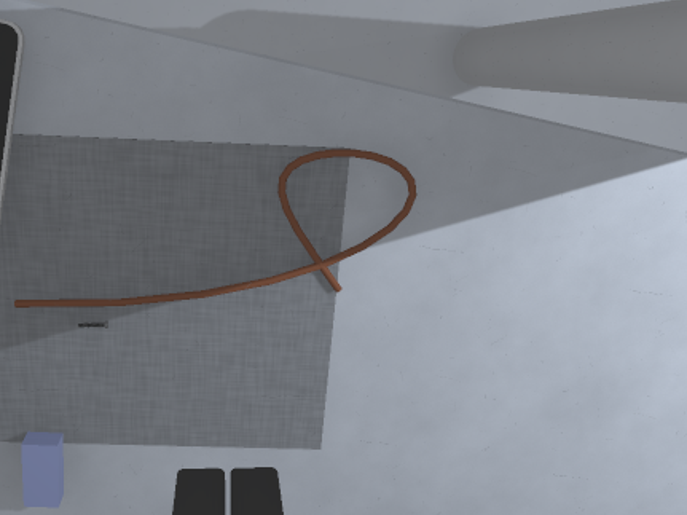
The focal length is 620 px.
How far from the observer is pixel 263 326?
43.1 cm

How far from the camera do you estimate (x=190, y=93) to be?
0.376 m

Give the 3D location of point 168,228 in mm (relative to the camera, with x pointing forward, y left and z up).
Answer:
(398, 117, 19)

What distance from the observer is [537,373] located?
484 mm

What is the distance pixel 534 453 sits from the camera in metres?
0.505

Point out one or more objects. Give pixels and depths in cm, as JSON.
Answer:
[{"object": "block", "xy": [42, 469], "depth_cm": 41.4}]

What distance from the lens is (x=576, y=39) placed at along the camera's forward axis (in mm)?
711

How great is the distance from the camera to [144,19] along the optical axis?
3.062 ft

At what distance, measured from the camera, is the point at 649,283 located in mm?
477

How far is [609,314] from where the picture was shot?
47.9cm
